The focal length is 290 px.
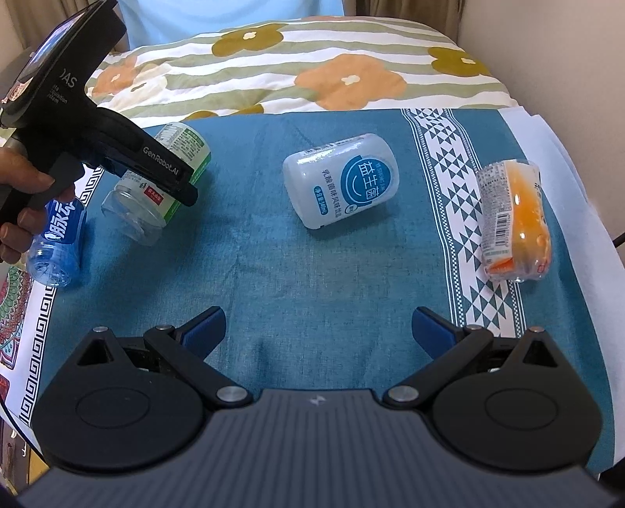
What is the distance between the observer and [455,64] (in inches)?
27.39

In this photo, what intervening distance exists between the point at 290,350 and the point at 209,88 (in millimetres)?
777

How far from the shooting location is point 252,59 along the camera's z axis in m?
0.757

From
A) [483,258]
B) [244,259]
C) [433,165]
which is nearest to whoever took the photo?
[483,258]

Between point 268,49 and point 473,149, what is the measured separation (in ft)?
2.538

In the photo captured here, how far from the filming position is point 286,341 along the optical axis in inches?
7.76

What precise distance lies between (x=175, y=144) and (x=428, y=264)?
9.41 inches

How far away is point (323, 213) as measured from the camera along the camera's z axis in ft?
0.677

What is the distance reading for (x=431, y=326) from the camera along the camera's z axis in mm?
110

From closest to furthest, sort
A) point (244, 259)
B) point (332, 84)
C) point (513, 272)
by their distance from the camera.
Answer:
1. point (513, 272)
2. point (244, 259)
3. point (332, 84)

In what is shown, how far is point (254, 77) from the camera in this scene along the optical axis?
70.6 centimetres

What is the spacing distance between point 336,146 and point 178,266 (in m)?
0.164

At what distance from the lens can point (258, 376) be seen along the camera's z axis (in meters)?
0.185

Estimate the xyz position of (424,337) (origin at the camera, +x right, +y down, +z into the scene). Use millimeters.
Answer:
(47, 43, 117)

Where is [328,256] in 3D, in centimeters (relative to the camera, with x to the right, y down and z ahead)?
(1.0, 1.3, 22.8)

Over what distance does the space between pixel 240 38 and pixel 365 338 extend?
1056 millimetres

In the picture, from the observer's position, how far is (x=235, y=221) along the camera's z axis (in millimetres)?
251

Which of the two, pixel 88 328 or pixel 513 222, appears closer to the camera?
pixel 513 222

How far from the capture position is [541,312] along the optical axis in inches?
7.41

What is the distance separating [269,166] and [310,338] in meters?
0.171

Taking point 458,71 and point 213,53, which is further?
point 213,53

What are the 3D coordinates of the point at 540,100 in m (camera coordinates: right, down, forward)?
(0.704, -0.438, 0.630)

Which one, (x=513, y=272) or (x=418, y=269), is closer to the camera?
(x=513, y=272)
